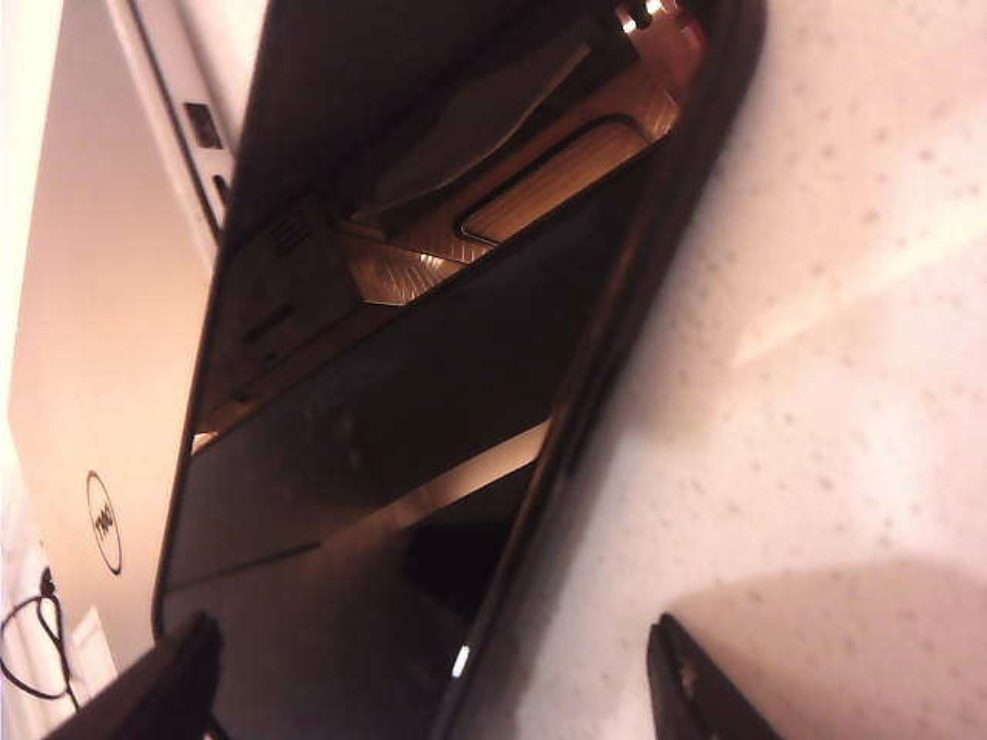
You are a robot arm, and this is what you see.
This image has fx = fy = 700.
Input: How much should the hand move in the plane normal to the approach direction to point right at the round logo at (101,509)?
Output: Left: 13.1 centimetres, then down: 8.6 centimetres
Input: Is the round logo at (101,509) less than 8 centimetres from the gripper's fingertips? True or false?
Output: False
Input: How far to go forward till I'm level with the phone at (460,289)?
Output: 3.0 centimetres
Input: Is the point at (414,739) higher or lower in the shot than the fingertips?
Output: Lower
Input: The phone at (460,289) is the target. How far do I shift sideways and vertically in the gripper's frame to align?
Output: Right: 0.2 centimetres, then up: 3.9 centimetres
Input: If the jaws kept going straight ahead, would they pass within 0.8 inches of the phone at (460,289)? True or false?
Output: False
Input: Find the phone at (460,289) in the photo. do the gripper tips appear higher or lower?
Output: Lower
